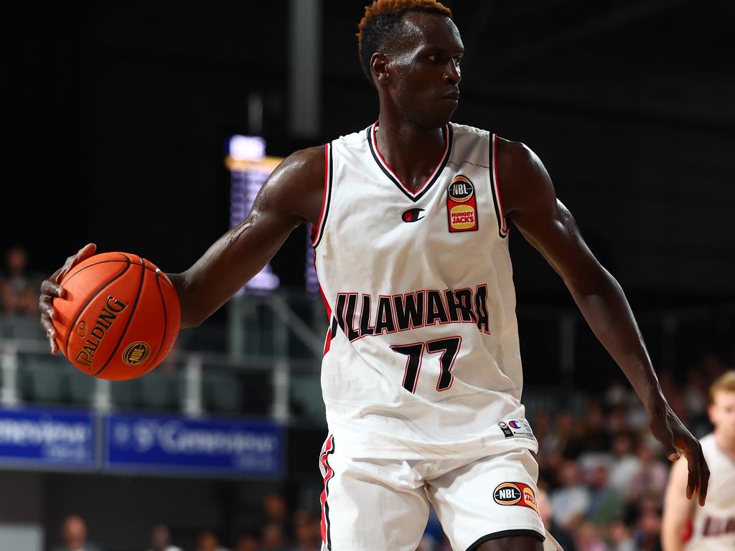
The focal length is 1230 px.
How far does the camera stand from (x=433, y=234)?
329cm

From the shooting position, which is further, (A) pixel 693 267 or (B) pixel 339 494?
(A) pixel 693 267

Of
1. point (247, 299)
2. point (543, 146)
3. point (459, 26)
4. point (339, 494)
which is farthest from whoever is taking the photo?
point (543, 146)

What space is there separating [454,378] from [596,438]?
9.95 metres

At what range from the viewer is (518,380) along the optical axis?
3418 millimetres

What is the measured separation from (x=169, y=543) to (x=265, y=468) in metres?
3.32

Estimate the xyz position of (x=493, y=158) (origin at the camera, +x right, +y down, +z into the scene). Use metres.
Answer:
(0.35, -0.33, 3.41)

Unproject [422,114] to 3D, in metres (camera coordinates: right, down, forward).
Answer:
(0.15, -0.44, 3.37)

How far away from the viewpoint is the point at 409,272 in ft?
10.8

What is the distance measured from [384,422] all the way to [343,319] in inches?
12.2

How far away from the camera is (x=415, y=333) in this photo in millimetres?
3287

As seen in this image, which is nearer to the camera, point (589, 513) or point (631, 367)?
point (631, 367)

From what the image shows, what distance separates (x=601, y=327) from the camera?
338 cm

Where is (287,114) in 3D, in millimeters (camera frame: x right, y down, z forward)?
(-1256, -2529, 19328)

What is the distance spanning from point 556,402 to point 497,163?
450 inches

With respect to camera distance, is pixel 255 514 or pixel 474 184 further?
pixel 255 514

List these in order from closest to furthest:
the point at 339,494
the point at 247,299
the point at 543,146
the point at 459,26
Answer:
the point at 339,494, the point at 247,299, the point at 459,26, the point at 543,146

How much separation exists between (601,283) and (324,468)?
3.01 feet

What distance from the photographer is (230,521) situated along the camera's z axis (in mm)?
16875

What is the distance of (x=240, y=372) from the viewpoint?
528 inches

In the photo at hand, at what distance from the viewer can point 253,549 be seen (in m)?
13.2

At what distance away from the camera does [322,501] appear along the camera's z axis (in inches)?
131

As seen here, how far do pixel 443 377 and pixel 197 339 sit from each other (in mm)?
10848
